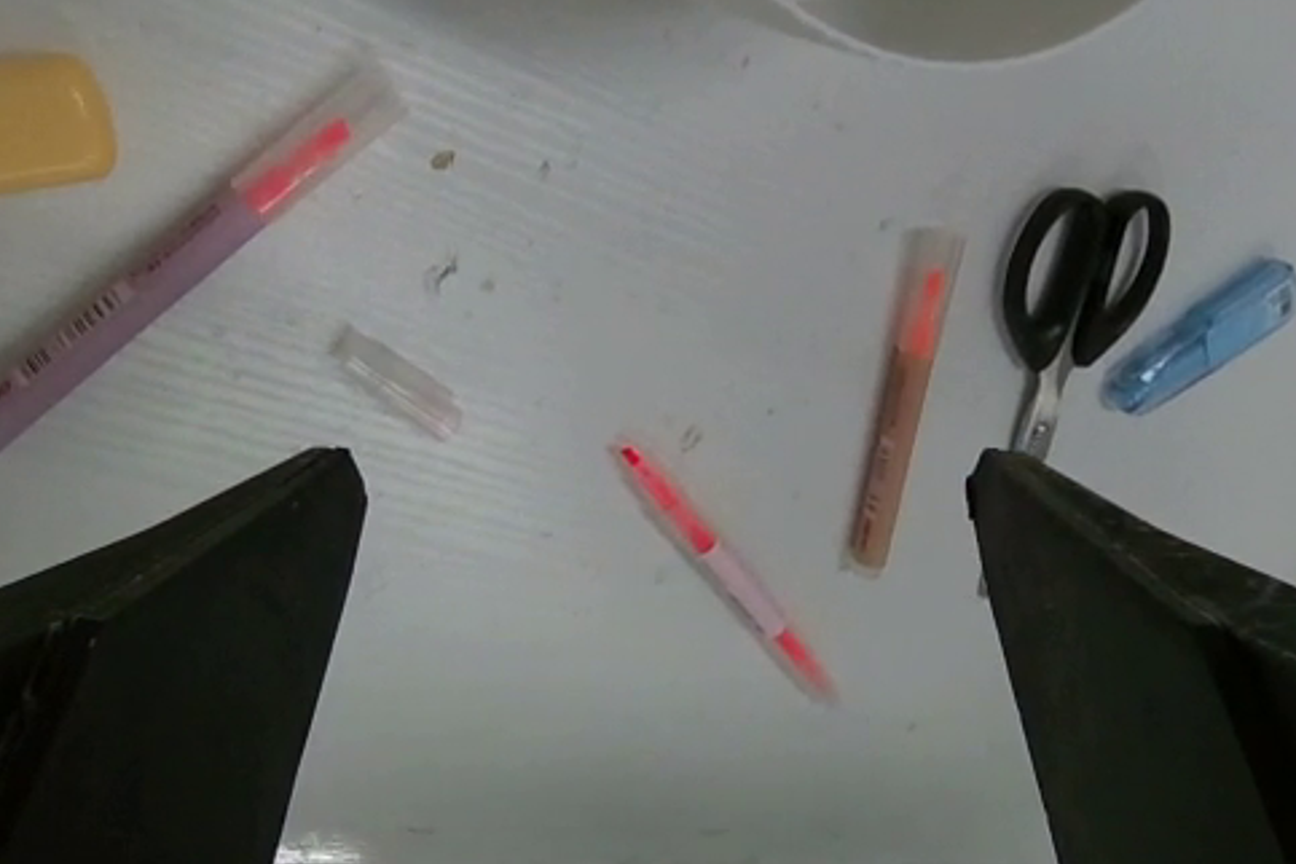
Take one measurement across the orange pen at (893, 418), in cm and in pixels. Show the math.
Actual size ≈ 11.4 cm
Edges: (856, 570), (940, 228)
Size in pixels = √((940 - 856)² + (570 - 228)²) = 352 px
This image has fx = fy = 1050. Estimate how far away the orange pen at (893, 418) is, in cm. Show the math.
Depth = focal length × actual size / size in pixels = 1050 × 11.4 / 352 = 34.0 cm
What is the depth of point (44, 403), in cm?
21.4
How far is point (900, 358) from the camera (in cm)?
31.9
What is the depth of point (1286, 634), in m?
0.08
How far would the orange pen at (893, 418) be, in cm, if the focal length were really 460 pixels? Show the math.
Depth = focal length × actual size / size in pixels = 460 × 11.4 / 352 = 14.9 cm
